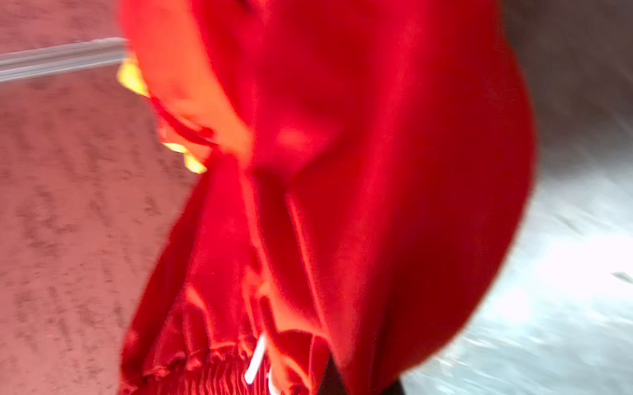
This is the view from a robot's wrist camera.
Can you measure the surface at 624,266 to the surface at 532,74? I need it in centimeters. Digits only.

7.0

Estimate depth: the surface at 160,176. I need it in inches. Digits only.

31.7

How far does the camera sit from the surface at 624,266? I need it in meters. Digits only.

0.108

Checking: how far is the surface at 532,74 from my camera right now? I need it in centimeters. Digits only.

10.7

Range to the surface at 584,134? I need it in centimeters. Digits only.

10.2

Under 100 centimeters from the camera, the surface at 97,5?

Yes

